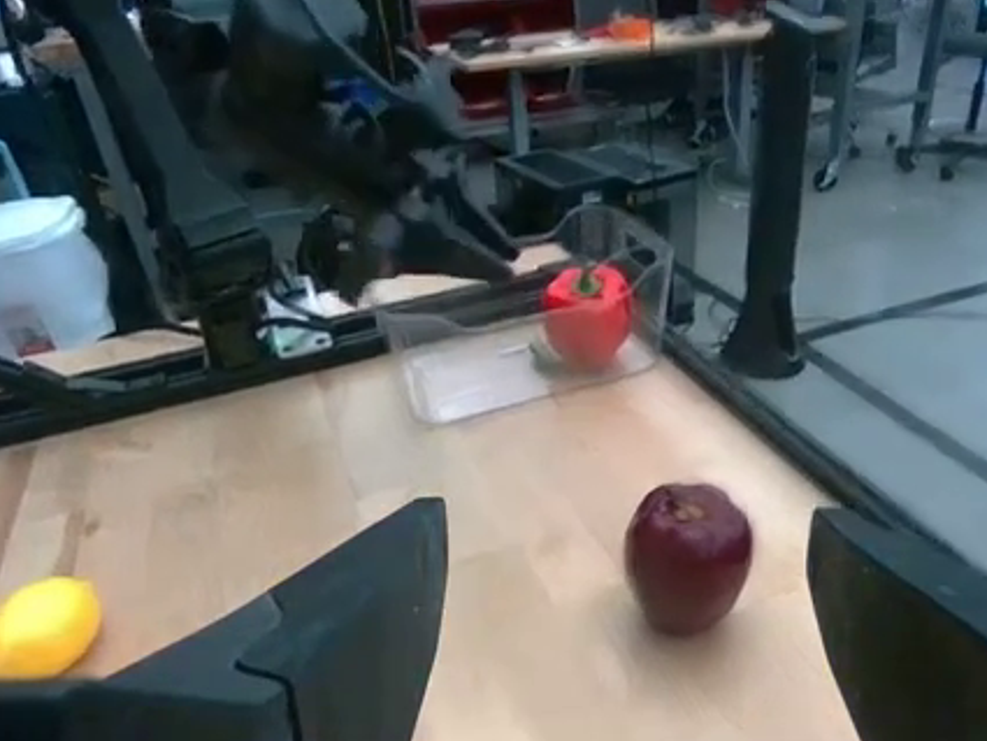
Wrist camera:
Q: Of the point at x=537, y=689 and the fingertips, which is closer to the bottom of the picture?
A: The point at x=537, y=689 is closer to the bottom edge than the fingertips.
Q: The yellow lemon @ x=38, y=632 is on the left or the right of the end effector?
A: I'm going with left.
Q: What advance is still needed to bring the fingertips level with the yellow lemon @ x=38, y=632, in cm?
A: 24.1 centimetres more.
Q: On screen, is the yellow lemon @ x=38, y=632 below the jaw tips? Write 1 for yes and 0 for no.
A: 1.
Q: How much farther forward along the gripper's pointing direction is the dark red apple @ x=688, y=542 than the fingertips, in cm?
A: Approx. 24.3 centimetres.
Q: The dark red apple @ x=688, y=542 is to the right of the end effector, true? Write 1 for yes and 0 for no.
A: 1
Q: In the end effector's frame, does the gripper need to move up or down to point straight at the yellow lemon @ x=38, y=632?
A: To aim directly at the yellow lemon @ x=38, y=632, the end effector must shift, in its own frame, down.
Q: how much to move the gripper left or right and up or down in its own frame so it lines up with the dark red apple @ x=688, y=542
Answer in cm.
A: It's 5.0 centimetres to the right and 14.8 centimetres down in the gripper's frame.
